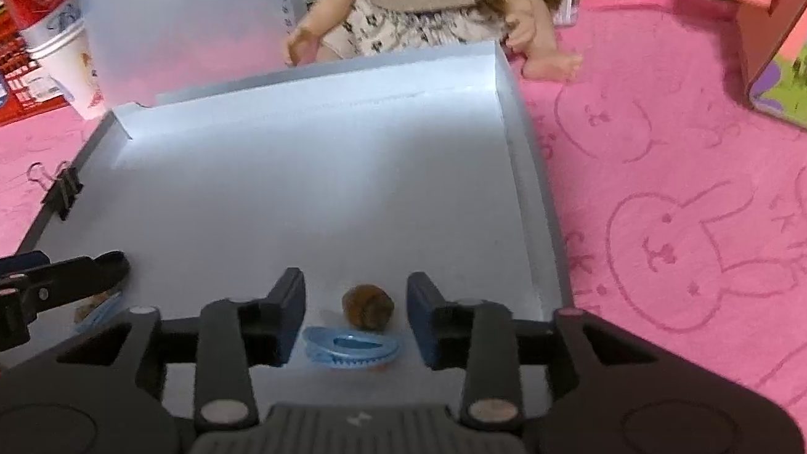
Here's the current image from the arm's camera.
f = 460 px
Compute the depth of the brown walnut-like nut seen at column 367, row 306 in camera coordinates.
18.0 cm
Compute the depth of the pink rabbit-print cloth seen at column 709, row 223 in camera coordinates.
18.1 cm
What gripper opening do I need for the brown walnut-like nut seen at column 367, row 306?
2.1 cm
